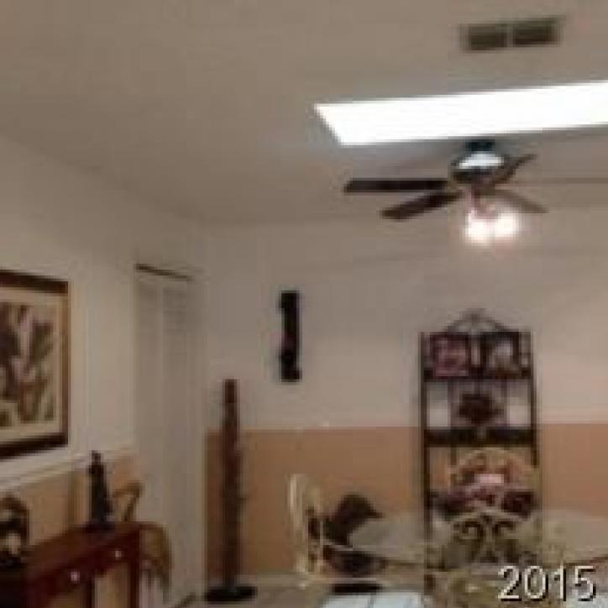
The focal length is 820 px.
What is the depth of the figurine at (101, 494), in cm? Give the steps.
Edge pixels: (99, 451), (99, 529)
Actual size ≈ 35.5 cm
Apparent size = 529 - 451 = 78 px
Distance = focal length × actual size / apparent size = 820 × 35.5 / 78 = 373.2 cm
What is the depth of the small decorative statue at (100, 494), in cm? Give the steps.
Edge pixels: (100, 452), (100, 529)
Actual size ≈ 35.0 cm
Apparent size = 529 - 452 = 77 px
Distance = focal length × actual size / apparent size = 820 × 35.0 / 77 = 372.7 cm
